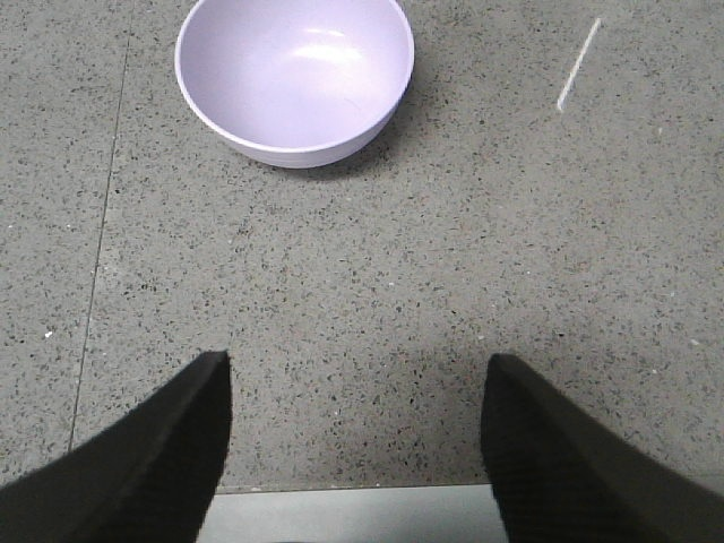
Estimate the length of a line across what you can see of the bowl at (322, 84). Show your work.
Actual size ≈ 12.3 cm
Edge pixels: (179, 84), (407, 84)
Size in the image = 407 - 179 = 228 px
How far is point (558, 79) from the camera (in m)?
0.377
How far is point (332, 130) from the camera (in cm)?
35.0
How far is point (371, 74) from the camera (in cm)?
34.9
